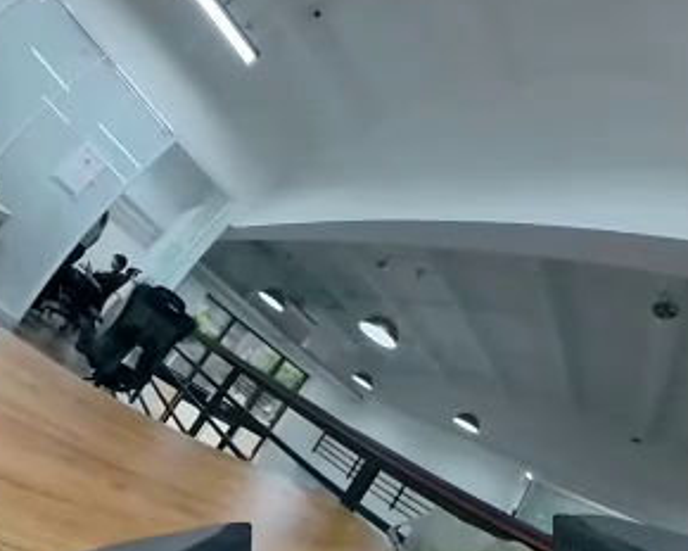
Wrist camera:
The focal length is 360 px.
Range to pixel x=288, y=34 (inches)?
about 139.1 inches
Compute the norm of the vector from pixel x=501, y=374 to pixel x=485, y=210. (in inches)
about 217.8 inches
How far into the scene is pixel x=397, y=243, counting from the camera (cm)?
about 234.4 centimetres
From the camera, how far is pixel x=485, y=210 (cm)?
about 176.3 centimetres
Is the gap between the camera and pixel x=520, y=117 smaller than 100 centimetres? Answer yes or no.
no
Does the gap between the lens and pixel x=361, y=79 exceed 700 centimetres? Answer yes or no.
no
